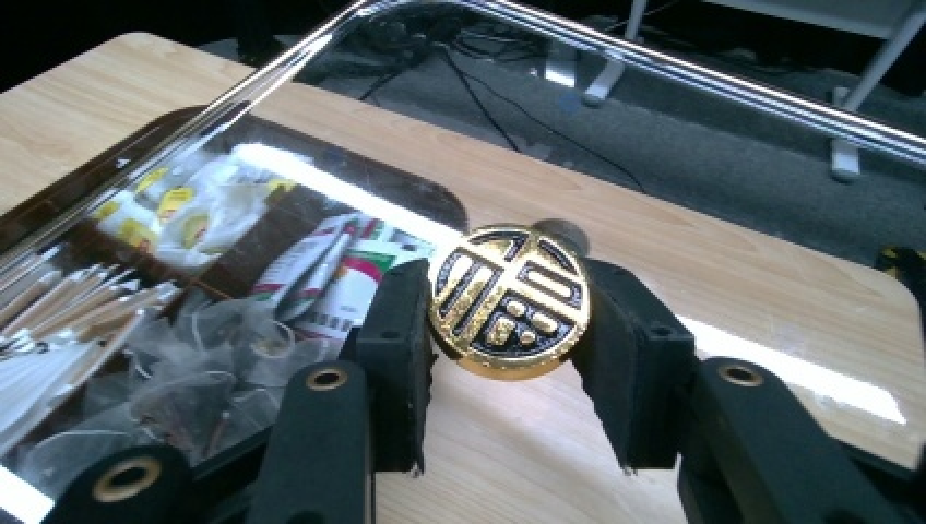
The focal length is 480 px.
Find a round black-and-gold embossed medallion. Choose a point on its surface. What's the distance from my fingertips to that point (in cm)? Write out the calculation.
Where the fingertips would meet: pixel (499, 289), depth ≈ 11.2 cm
Round black-and-gold embossed medallion: pixel (509, 308), depth ≈ 9.0 cm
Ahead = object depth − fingertip depth = 9.0 − 11.2 = -2.2 cm
Right of the fingertips ≈ 0.0 cm
Down from the fingertips ≈ 0.2 cm
Distance = √(ahead² + right² + down²) = √((-2.2)² + 0.0² + 0.2²) = 2.2 cm
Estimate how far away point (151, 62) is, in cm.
50.6
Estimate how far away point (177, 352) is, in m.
0.240
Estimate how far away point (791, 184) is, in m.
1.385
